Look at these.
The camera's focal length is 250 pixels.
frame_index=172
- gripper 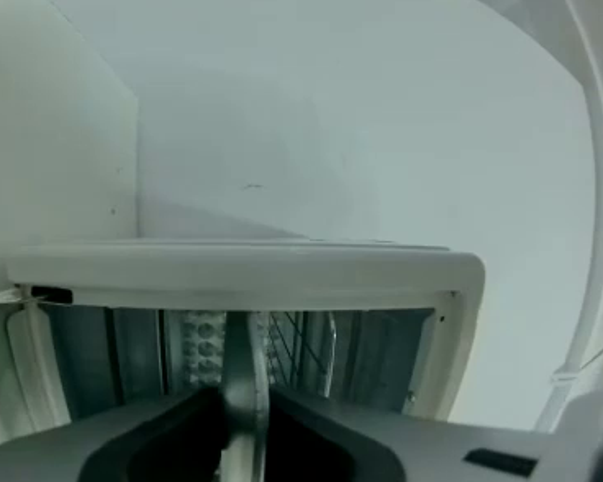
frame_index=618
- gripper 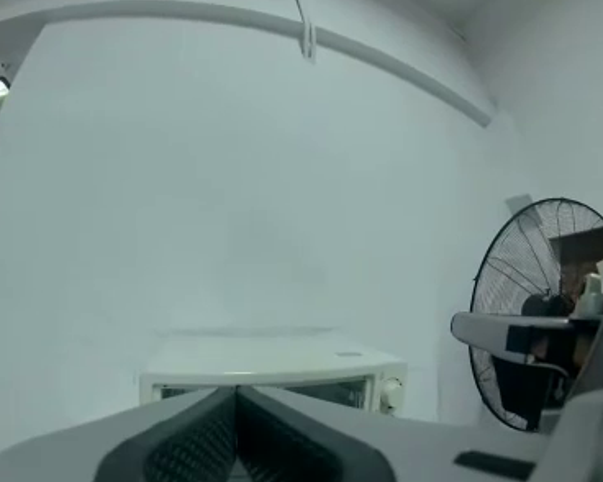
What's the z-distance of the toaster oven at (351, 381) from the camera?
About 14.2 inches.
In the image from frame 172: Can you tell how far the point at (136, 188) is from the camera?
About 11.4 inches.
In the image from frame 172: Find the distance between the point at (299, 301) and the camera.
About 4.0 inches.
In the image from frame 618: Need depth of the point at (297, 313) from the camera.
About 24.5 inches.
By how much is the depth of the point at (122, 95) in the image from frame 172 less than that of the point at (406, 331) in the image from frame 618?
21.4 inches.
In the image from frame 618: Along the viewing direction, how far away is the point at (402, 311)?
About 30.6 inches.
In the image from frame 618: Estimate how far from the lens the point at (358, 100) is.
About 35.7 inches.
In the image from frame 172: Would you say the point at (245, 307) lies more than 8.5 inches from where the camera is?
No.
